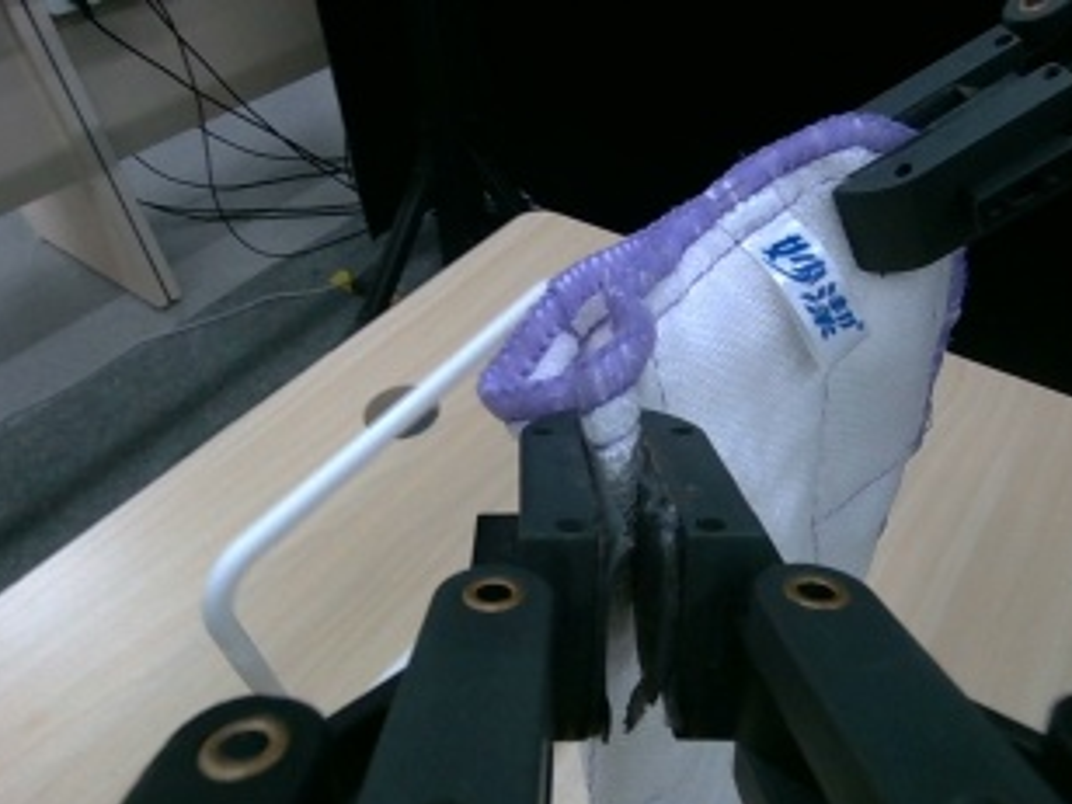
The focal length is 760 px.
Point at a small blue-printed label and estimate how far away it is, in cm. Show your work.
Pixel: (784, 248)
Endpoints: (770, 227), (848, 347)
Size in the image = √((848 − 770)² + (347 − 227)²) = 143 px
Actual size ≈ 2.6 cm
Distance = focal length × actual size / size in the image = 760 × 2.6 / 143 = 13.8 cm
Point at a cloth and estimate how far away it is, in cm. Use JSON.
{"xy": [722, 321], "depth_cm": 12.6}
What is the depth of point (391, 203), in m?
1.500
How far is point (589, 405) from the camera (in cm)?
10.0
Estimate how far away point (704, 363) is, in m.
0.116
